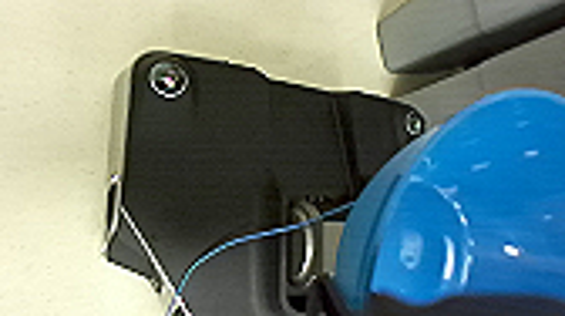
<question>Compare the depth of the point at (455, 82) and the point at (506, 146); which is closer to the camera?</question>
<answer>Closer: the point at (506, 146)</answer>
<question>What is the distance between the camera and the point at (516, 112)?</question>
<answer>Somewhere near 14.5 cm.</answer>
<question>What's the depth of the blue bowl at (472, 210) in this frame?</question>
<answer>The depth is 18.0 cm.</answer>
